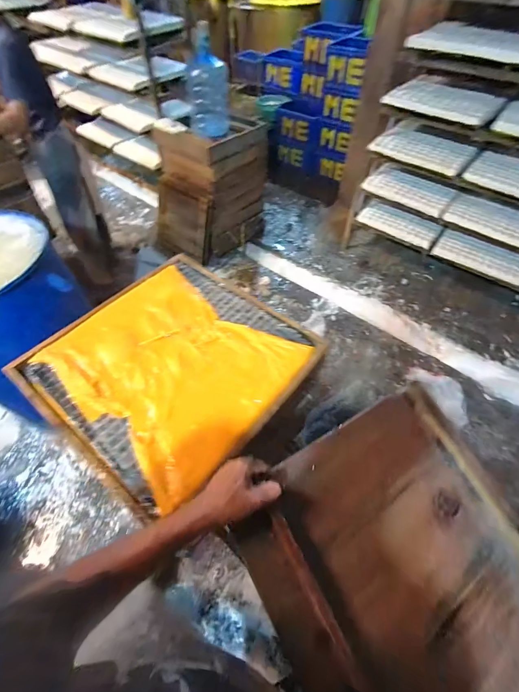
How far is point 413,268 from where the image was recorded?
2366 millimetres

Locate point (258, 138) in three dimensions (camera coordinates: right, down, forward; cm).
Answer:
(-0.5, -136.5, 207.0)

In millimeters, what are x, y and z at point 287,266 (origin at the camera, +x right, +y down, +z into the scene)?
(220, -626, 2487)

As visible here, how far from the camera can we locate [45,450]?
5.120 ft

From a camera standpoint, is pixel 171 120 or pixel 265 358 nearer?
pixel 265 358

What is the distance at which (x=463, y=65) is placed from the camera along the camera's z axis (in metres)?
1.403

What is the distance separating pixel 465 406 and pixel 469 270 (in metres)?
0.938

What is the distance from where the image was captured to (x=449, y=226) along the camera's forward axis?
6.765 feet

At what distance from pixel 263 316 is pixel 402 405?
39.2cm

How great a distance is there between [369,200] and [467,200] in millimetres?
665

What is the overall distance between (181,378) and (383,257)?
7.373ft

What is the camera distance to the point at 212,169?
6.409ft

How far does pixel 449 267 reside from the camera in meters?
2.202

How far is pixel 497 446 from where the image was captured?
1719 millimetres

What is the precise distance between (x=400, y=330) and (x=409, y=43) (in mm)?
1445

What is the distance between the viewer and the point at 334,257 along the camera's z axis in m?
2.520

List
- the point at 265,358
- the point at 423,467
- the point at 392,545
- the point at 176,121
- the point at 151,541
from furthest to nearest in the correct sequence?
1. the point at 176,121
2. the point at 265,358
3. the point at 423,467
4. the point at 392,545
5. the point at 151,541

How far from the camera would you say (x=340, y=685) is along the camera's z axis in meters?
0.452

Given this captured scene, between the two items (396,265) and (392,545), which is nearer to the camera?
(392,545)

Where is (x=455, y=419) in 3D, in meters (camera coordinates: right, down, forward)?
(1.074, 0.400, 1.790)

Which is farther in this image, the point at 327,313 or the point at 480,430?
the point at 327,313

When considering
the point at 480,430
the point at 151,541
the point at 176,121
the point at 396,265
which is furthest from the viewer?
the point at 396,265

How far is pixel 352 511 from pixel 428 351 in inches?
68.74
